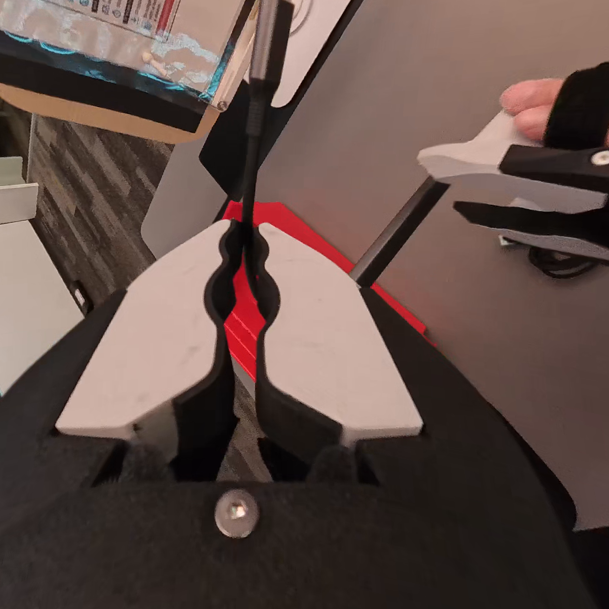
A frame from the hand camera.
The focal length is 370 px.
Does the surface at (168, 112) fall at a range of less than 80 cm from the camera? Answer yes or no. yes
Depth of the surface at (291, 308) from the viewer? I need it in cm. 9.0 cm
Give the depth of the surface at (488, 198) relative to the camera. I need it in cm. 40.8 cm
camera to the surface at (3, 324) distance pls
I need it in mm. 2475 mm
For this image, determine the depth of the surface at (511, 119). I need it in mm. 197 mm
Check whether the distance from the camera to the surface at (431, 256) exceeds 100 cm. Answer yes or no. no
